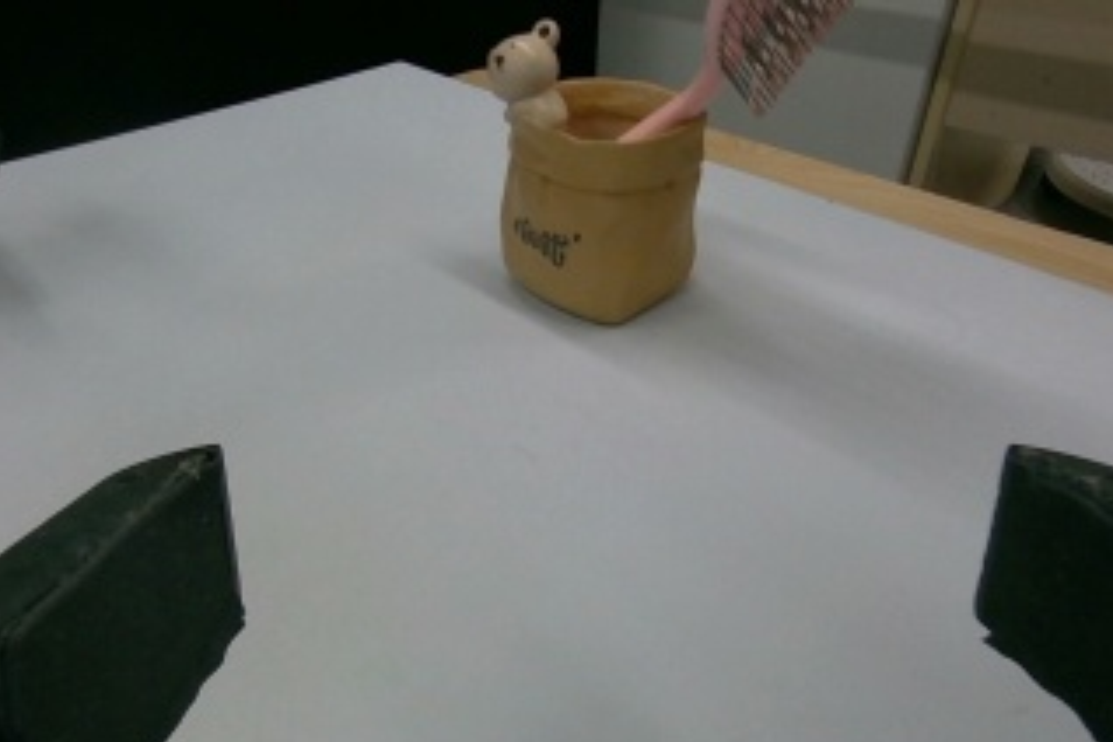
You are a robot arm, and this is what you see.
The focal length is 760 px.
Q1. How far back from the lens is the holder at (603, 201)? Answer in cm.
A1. 28.0

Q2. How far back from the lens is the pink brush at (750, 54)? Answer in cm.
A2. 25.6

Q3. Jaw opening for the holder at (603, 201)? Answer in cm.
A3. 7.5

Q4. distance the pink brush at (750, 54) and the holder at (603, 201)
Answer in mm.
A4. 69

